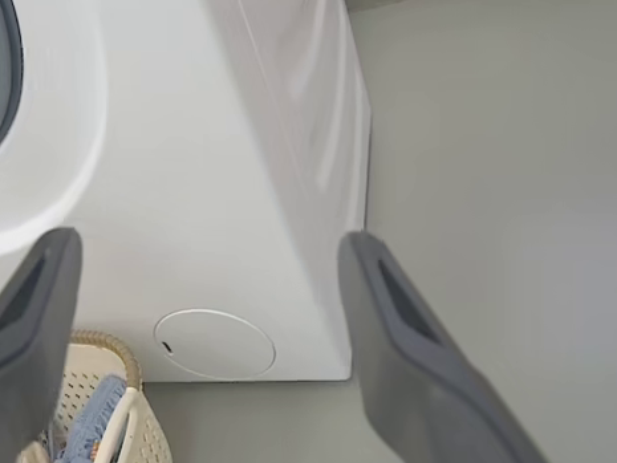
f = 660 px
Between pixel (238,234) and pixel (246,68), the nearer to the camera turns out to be pixel (246,68).
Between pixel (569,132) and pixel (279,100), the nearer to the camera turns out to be pixel (279,100).
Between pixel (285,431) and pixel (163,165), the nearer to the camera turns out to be pixel (163,165).
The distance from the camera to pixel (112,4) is 34.4 cm.
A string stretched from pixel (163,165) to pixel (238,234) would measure 7.7 cm.
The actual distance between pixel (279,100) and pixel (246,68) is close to 6.7 cm.
